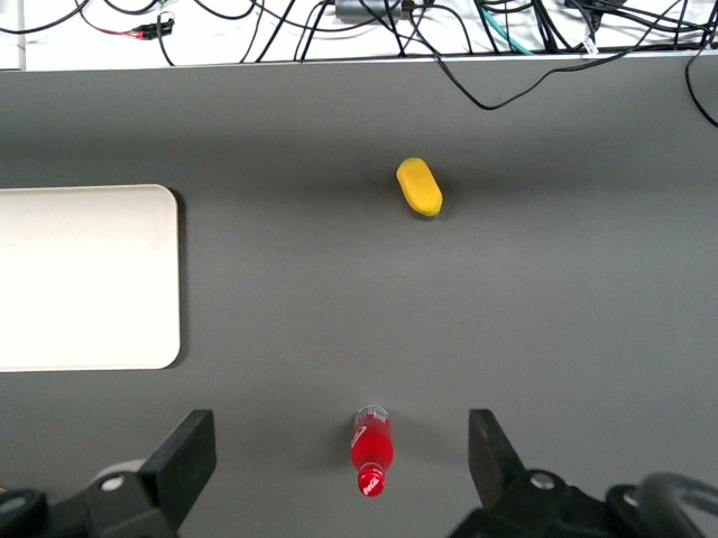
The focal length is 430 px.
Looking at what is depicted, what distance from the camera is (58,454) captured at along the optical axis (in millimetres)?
627

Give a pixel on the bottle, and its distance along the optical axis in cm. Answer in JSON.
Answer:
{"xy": [373, 452], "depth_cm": 48.1}

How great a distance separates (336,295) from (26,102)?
0.54m

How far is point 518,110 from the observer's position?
62.4 cm

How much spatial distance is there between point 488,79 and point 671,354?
47.8 centimetres

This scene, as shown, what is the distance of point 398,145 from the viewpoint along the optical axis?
2.054 ft

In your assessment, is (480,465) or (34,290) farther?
(34,290)

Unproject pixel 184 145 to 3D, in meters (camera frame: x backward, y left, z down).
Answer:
(-0.631, 0.264, -0.183)

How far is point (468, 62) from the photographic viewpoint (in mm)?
626

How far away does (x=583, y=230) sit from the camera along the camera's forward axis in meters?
0.62

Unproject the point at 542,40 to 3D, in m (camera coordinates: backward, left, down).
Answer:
(-0.625, -0.260, -0.334)

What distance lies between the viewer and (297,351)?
0.62m

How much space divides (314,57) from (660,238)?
566 millimetres

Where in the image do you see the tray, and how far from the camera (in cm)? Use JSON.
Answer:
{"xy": [79, 280], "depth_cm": 62.9}

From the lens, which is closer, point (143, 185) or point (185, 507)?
point (185, 507)

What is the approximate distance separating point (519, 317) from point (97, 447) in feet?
2.11

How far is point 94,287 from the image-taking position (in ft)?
2.06

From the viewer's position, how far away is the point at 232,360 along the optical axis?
0.62 m

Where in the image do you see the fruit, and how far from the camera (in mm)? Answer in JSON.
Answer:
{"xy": [419, 186], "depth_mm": 577}
